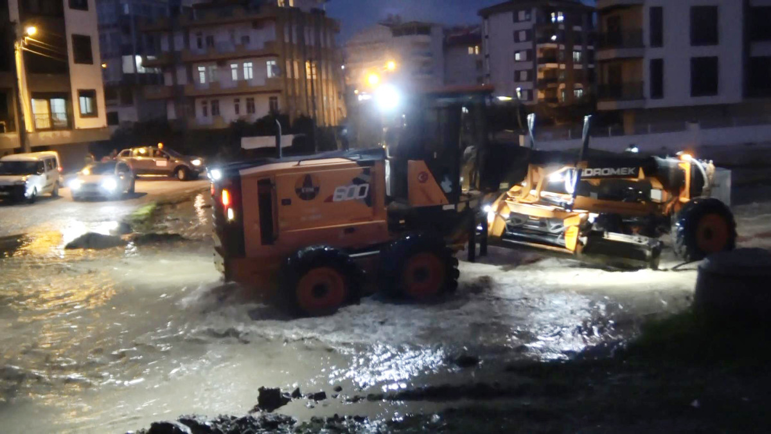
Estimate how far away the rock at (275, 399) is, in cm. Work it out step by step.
Edges: (257, 399), (291, 399)
Actual span: about 33.1 cm
Apparent span = 291 - 257 = 34 px
Focal length: about 810 px
Distance from the camera = focal length * actual span / apparent span = 810 * 33.1 / 34 = 788.6 cm
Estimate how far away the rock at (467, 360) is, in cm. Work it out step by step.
Edges: (455, 359), (479, 362)
Actual span: about 26.6 cm
Apparent span = sqrt((479 - 455)^2 + (362 - 359)^2) = 24 px
Distance from the camera = focal length * actual span / apparent span = 810 * 26.6 / 24 = 897.8 cm
